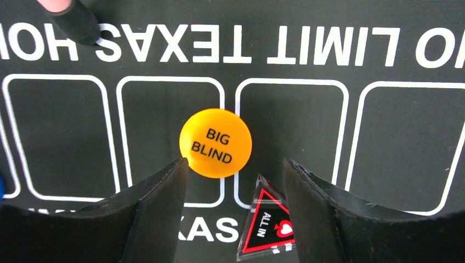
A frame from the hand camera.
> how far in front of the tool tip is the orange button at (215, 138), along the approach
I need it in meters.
0.024 meters.
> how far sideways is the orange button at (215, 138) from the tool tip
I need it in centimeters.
Left by 1.2 centimeters.
